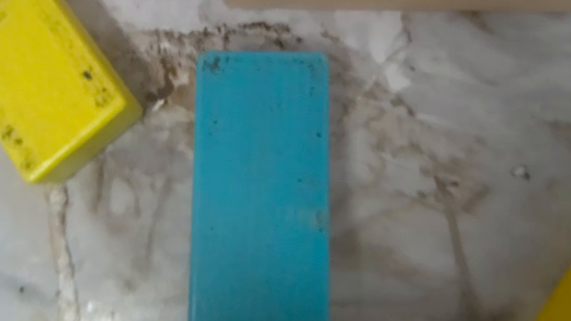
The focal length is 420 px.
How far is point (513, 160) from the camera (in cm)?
10.4
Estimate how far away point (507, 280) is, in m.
0.10
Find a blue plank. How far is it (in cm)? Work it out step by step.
Position in the image: (262, 183)
Edges: (191, 277), (328, 280)
Size in pixels = sqrt((328 - 191)^2 + (280 - 277)^2) = 137 px
Actual size ≈ 2.8 cm
Distance from the camera = focal length * actual size / size in pixels = 420 * 2.8 / 137 = 8.6 cm
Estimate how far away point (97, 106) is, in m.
0.10
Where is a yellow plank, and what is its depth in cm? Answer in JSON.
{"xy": [56, 104], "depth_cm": 9.9}
